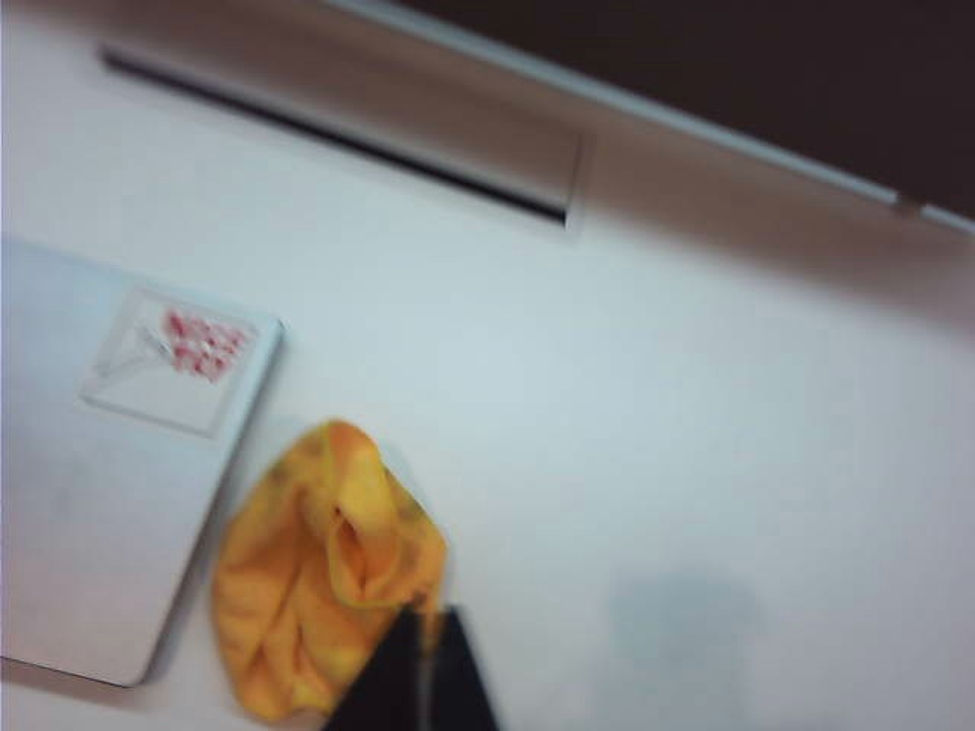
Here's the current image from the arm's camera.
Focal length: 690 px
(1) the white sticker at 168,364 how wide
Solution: 7.8 cm
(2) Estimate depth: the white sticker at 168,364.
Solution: 42.4 cm
